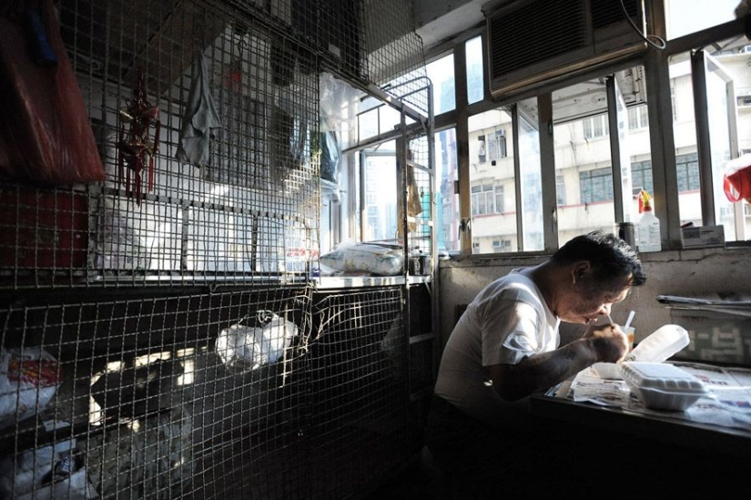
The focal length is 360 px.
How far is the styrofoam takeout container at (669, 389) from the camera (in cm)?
88.6
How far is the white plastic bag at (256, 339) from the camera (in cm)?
159.0
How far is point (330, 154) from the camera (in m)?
2.73
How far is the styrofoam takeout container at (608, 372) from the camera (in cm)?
121.8
